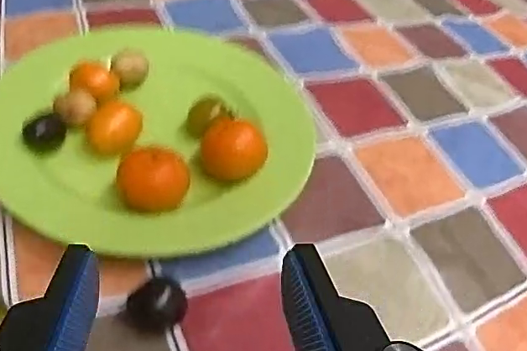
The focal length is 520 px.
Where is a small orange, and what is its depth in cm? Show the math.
Pixel: (151, 177)
Edge pixels: (116, 179), (190, 179)
Size in pixels = 190 - 116 = 74 px
Actual size ≈ 4.0 cm
Distance from the camera = focal length × actual size / size in pixels = 520 × 4.0 / 74 = 28.1 cm
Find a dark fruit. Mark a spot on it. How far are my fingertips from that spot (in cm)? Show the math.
Where the fingertips would meet: pixel (194, 260), depth ≈ 12.9 cm
Dark fruit: pixel (156, 306), depth ≈ 22.7 cm
Forward = object depth - fingertip depth = 22.7 - 12.9 = 9.8 cm
Right of the fingertips ≈ -1.7 cm
Down from the fingertips ≈ 5.0 cm
Straight-line distance = √(forward² + right² + down²) = √(9.8² + (-1.7)² + 5.0²) = 11.1 cm
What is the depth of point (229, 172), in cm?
29.3
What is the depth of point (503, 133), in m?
0.378
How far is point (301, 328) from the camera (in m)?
0.097
